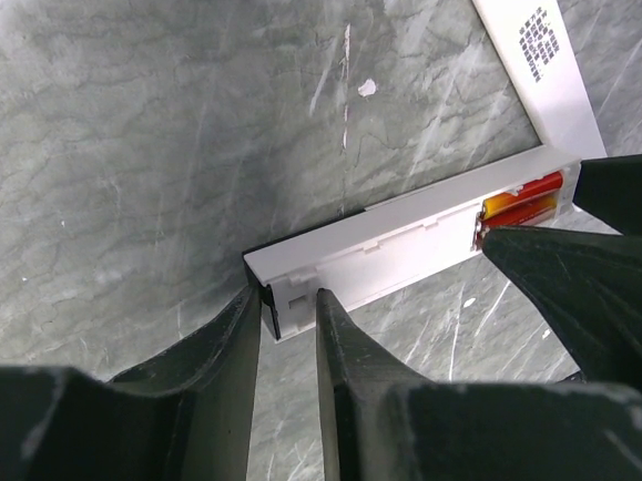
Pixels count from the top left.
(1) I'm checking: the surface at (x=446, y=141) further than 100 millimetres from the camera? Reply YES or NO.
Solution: YES.
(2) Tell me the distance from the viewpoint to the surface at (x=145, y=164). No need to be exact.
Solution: The surface at (x=145, y=164) sits about 124 millimetres away.
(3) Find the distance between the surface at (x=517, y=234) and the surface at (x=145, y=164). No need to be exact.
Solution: They're about 130 millimetres apart.
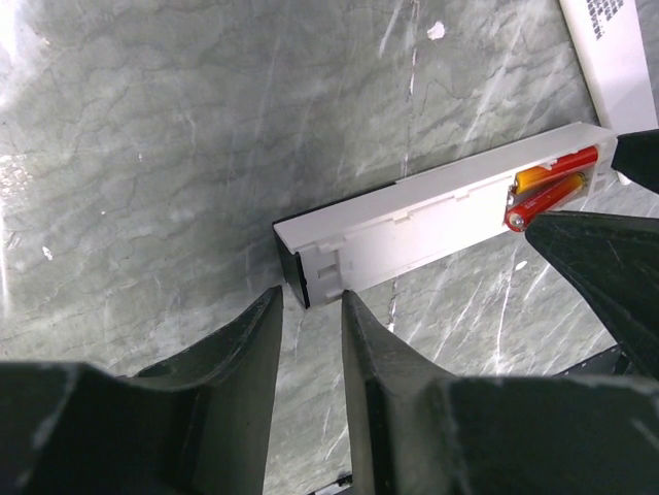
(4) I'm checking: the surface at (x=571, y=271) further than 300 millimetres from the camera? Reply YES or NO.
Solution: NO.
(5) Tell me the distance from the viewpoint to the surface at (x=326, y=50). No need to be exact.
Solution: The surface at (x=326, y=50) sits about 124 millimetres away.
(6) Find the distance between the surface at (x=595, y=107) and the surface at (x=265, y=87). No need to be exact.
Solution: They're about 158 millimetres apart.
